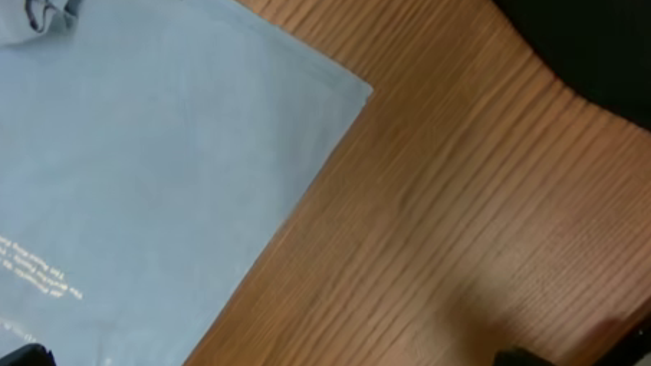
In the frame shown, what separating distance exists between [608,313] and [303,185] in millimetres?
248

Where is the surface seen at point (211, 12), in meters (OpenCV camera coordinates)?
(-0.079, -0.118, 0.318)

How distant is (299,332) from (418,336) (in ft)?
0.306

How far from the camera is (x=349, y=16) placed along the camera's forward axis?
1.057 ft

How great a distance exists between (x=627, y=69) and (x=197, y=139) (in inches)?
11.46

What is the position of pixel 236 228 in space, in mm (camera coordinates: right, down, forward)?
(-68, 35, 350)

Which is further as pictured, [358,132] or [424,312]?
[424,312]

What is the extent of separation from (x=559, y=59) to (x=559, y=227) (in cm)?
11.8

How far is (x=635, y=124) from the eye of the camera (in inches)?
13.37

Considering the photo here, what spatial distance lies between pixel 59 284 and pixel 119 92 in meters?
0.167

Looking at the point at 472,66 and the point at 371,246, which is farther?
the point at 371,246

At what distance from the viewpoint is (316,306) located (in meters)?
0.364

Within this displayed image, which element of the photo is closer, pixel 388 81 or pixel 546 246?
pixel 388 81

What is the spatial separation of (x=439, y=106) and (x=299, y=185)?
0.112m

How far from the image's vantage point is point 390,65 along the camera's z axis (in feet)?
1.079

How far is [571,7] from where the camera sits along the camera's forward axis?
1.050ft

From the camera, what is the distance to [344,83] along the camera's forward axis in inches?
12.87

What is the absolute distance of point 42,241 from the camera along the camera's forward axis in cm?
34.9

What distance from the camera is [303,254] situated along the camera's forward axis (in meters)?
0.355

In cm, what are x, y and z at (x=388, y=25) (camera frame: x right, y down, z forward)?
(4.1, -10.6, 32.4)

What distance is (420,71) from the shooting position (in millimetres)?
331
